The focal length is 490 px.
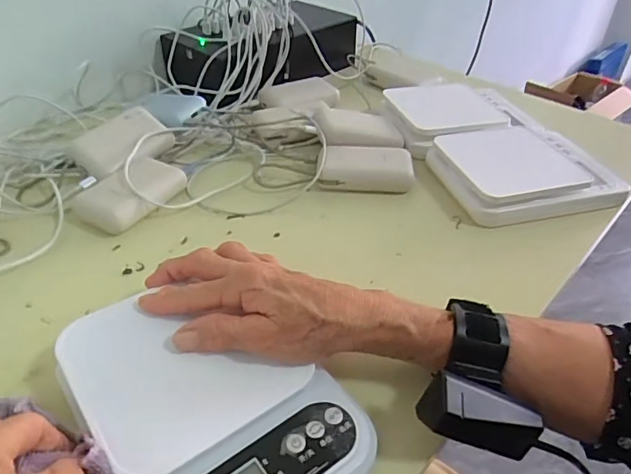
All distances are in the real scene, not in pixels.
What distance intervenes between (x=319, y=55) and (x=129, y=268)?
0.44 metres

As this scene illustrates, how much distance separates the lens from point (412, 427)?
1.055 ft

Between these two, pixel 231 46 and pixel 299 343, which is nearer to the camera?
pixel 299 343

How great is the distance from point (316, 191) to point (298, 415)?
10.47 inches

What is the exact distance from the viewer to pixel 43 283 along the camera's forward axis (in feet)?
1.36

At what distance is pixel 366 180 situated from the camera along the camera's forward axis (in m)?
0.52

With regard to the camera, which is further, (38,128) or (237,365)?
(38,128)

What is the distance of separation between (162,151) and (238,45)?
0.18 m

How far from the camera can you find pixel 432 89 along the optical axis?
2.182 feet

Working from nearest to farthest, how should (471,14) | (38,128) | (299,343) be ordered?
(299,343) → (38,128) → (471,14)

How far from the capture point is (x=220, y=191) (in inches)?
20.29

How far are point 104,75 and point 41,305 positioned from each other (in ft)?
1.28

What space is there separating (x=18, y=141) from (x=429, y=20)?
1137 mm

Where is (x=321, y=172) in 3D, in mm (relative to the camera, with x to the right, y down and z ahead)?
(6, -67, 514)

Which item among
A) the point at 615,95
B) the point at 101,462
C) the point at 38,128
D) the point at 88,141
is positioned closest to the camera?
the point at 101,462

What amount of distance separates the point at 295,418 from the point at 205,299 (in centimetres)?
9.7

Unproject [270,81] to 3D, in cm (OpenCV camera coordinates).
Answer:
(-6.1, -21.2, 67.2)

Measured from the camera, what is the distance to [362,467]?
0.28m

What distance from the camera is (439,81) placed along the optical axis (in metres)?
0.71

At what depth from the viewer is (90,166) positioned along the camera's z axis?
1.703ft

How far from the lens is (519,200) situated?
47.5 centimetres

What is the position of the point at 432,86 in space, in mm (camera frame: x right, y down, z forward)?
(161, -206, 673)

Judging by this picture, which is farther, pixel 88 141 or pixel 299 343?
pixel 88 141
